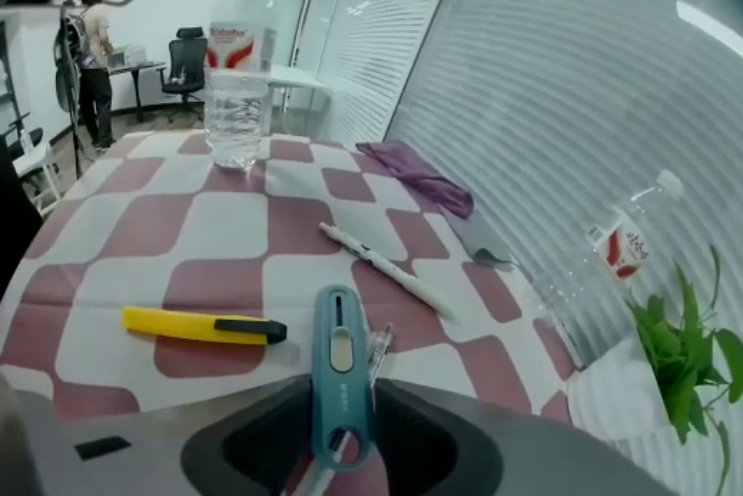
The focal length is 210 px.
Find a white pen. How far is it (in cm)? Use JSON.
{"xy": [384, 267], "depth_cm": 18.2}
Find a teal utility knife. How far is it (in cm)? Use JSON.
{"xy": [341, 341], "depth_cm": 12.0}
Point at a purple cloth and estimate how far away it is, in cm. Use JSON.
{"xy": [420, 175], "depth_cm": 31.9}
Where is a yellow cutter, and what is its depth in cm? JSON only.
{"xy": [198, 327], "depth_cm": 10.4}
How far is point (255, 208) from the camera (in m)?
0.193
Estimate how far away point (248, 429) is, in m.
0.060
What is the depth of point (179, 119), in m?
2.047
